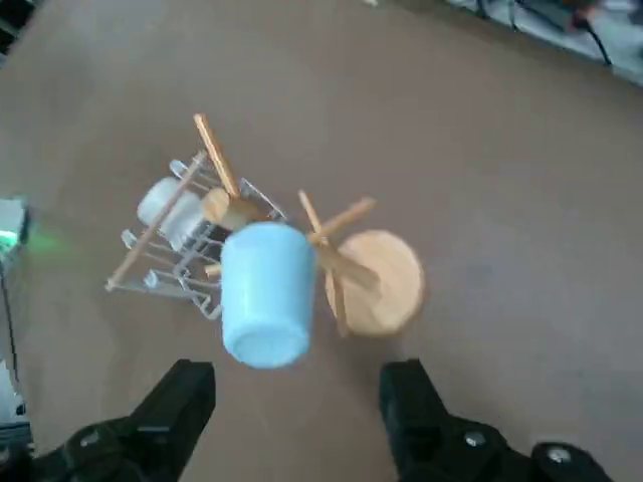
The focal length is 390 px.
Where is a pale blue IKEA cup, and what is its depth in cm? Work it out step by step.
Position in the image: (268, 260)
Opposite edges: (268, 222), (268, 368)
Apparent size = 368 - 222 = 146 px
Actual size ≈ 10.4 cm
Distance from the camera = focal length × actual size / apparent size = 390 × 10.4 / 146 = 27.8 cm
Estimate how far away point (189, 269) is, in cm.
74.1
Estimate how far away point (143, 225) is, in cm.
83.9
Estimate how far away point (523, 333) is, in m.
0.47
